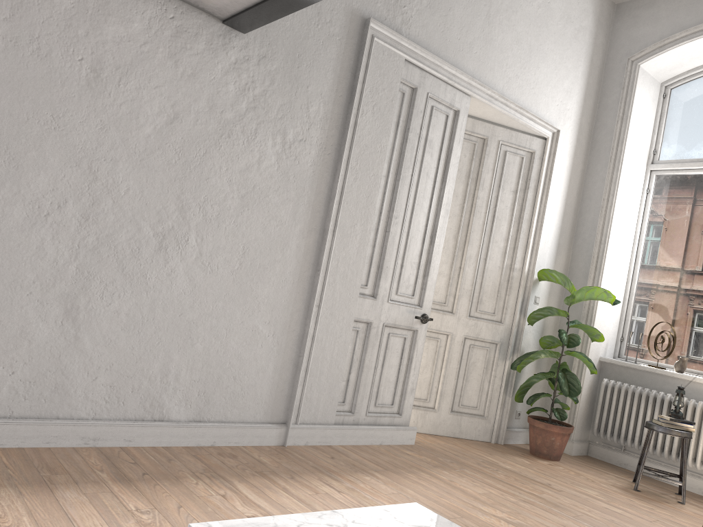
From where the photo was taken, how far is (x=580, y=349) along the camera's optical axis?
18.8ft

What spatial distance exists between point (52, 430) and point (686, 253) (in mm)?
5382

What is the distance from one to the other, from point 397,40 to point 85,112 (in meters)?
2.24

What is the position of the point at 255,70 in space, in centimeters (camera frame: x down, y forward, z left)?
(-120, 367, 58)

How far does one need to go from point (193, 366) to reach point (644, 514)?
309 cm

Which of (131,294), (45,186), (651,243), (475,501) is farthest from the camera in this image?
(651,243)

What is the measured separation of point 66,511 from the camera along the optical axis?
7.87ft

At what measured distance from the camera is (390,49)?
4318 millimetres

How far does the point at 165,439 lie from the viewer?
348 cm

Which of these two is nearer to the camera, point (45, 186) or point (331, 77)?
point (45, 186)

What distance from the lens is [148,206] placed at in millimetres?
3334

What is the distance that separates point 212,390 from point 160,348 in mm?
437

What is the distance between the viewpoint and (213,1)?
3.27 metres

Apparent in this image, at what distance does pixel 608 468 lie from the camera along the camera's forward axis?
17.6 ft

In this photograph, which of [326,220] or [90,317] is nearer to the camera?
[90,317]

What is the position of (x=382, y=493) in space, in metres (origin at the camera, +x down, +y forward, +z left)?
(1.26, 3.40, -0.17)

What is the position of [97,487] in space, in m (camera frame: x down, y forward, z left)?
(0.97, 2.70, 1.13)

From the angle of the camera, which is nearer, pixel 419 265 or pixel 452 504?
pixel 452 504

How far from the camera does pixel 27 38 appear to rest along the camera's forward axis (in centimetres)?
290

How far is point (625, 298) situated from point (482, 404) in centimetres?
185

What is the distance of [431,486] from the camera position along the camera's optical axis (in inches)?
147

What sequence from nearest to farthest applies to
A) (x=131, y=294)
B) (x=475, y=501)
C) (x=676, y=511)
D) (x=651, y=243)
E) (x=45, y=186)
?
(x=45, y=186)
(x=131, y=294)
(x=475, y=501)
(x=676, y=511)
(x=651, y=243)

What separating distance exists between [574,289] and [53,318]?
4.18 metres
